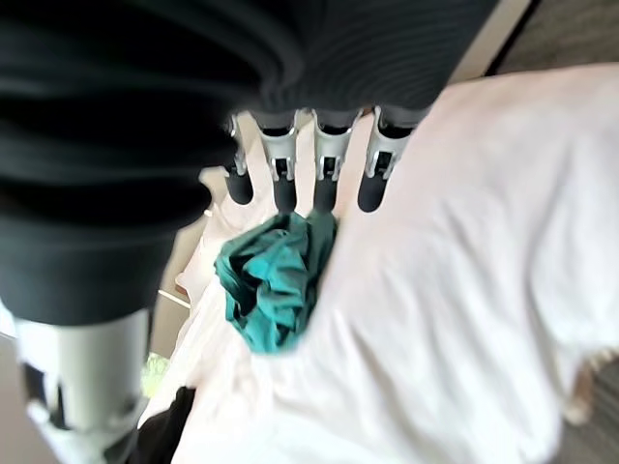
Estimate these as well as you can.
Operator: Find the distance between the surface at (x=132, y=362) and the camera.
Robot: 68 mm.
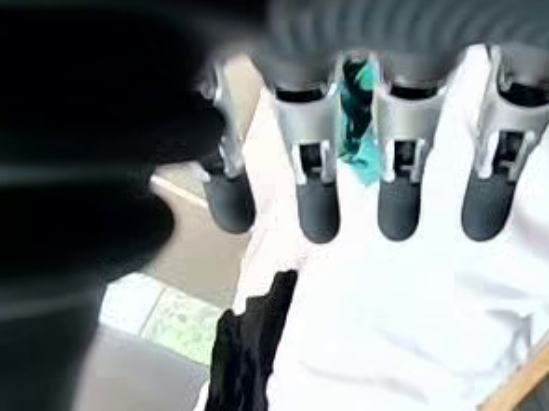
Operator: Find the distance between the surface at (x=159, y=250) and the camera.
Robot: 65 mm.
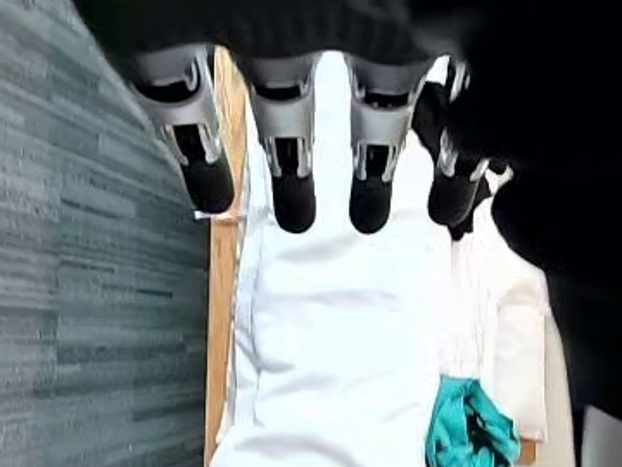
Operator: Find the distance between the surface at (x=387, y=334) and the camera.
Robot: 692 mm.
